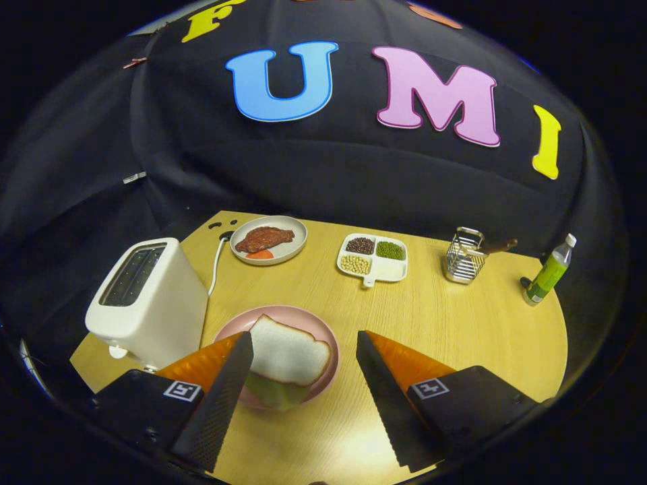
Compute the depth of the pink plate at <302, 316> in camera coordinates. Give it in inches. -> About 13.9 inches
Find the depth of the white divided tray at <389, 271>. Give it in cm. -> About 44.9 centimetres
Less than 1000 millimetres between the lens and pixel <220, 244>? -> Yes
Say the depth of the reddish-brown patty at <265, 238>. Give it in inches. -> About 21.5 inches
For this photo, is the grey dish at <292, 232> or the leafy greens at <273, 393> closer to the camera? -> The leafy greens
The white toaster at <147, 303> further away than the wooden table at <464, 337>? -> No
